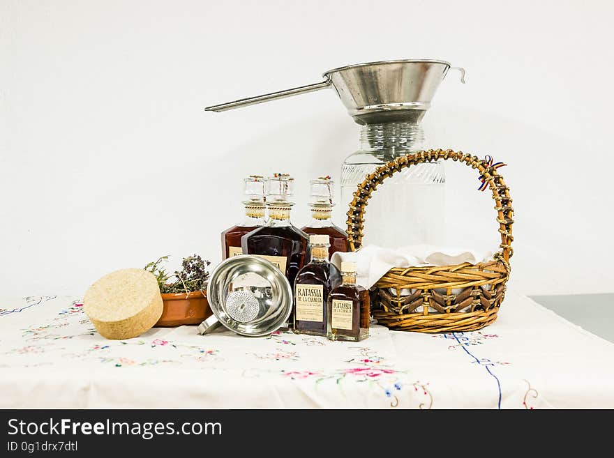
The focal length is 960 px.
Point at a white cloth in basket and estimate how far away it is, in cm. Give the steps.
Pixel: (405, 257)
Endpoints: (331, 261), (492, 252)
Size in pixels = √((492 − 331)² + (261 − 252)²) = 161 px
Physical size ≈ 23.0 cm
Distance = focal length × physical size ÷ size in pixels = 960 × 23.0 ÷ 161 = 137.1 cm
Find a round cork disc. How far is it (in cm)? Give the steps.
Pixel: (123, 303)
Endpoints: (87, 316), (159, 291)
Size in pixels = √((159 − 87)² + (316 − 291)²) = 76 px
Physical size ≈ 10.5 cm
Distance = focal length × physical size ÷ size in pixels = 960 × 10.5 ÷ 76 = 132.6 cm
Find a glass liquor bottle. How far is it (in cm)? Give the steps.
Pixel: (280, 231)
Endpoints: (275, 173), (291, 284)
Size in pixels = √((291 − 275)² + (284 − 173)²) = 112 px
Physical size ≈ 16.0 cm
Distance = focal length × physical size ÷ size in pixels = 960 × 16.0 ÷ 112 = 137.1 cm
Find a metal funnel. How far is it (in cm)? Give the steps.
Pixel: (372, 90)
Endpoints: (207, 107), (462, 80)
Size in pixels = √((462 − 207)² + (107 − 80)²) = 256 px
Physical size ≈ 39.4 cm
Distance = focal length × physical size ÷ size in pixels = 960 × 39.4 ÷ 256 = 147.8 cm
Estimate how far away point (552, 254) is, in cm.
185.7
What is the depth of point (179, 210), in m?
1.856
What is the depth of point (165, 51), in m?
1.828
